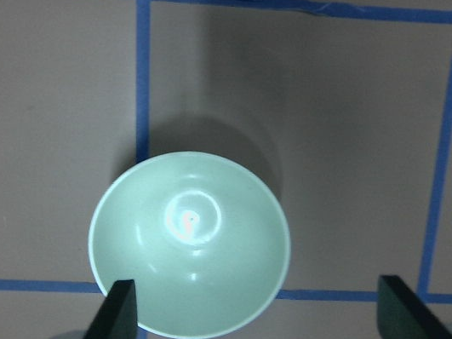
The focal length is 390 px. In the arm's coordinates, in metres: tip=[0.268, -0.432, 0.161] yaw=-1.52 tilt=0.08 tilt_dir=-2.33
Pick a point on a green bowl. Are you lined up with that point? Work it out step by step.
Green bowl: at (190, 226)
Spot straight below the gripper: (231, 191)
Gap right in the picture ≈ -0.032 m
Gap up in the picture ≈ -0.030 m
Picture right, in the arm's axes = (cos(yaw), sin(yaw)) = (cos(-1.52), sin(-1.52)) = (0.051, -0.999)
Picture up, in the arm's axes = (-sin(yaw), cos(yaw)) = (0.999, 0.051)
Move = gap right × picture right + gap up × picture up = -0.032 × (0.051, -0.999) + (-0.030) × (0.999, 0.051) = (-0.032, 0.030) m
Target = tip + move = (0.268, -0.432) + (-0.032, 0.030) = (0.236, -0.402) m
Distance to move = √((-0.032)² + 0.030²) = 0.044 m
Lined up (within 0.02 m)? 0.044 ≥ 0.02, so no
